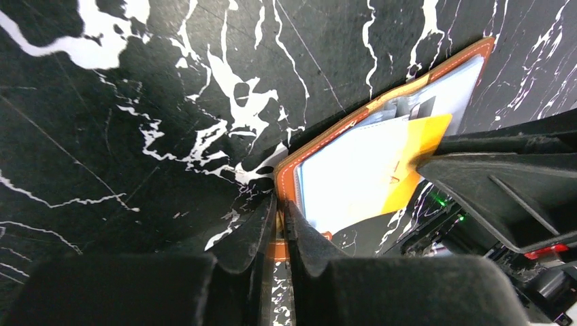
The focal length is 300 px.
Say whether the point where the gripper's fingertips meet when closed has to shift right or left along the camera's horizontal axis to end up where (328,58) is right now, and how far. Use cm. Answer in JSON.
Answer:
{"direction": "right", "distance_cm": 2.1}

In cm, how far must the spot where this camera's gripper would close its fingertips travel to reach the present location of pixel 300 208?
1.3

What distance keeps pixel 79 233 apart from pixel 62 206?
0.015 metres

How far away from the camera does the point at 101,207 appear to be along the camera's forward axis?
0.100 metres

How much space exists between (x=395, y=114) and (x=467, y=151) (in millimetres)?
52

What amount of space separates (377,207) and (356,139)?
3.02 inches

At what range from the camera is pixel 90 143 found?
0.281 ft

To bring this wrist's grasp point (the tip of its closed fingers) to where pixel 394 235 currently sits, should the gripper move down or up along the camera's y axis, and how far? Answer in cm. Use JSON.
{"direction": "down", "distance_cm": 6.0}

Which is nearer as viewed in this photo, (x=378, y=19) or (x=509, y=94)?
(x=378, y=19)

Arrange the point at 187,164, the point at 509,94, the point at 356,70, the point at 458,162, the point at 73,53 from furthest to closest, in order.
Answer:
the point at 509,94 > the point at 458,162 > the point at 356,70 > the point at 187,164 > the point at 73,53

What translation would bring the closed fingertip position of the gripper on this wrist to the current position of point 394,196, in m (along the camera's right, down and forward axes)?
(0.080, 0.004, 0.056)

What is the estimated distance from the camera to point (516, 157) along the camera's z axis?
0.489ft

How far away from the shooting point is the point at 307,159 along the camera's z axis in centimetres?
13.6

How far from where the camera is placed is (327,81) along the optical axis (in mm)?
124

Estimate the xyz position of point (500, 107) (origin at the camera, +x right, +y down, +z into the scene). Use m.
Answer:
(0.199, -0.053, 0.266)

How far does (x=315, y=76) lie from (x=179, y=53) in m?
0.055

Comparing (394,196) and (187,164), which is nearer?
(187,164)

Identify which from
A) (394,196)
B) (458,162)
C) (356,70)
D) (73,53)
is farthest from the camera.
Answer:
(394,196)

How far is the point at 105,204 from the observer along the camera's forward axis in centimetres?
10.1

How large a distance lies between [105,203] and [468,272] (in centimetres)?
10.6

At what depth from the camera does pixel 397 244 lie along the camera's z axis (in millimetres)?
360

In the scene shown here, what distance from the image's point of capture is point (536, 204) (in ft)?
0.523

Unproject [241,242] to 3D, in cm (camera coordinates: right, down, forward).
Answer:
(-1.2, 2.3, 8.7)

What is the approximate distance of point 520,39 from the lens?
0.665 feet

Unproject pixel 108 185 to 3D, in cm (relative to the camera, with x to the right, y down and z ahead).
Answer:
(-5.8, 0.7, 9.7)

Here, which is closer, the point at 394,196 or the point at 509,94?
the point at 394,196

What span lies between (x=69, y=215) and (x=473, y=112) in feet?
0.888
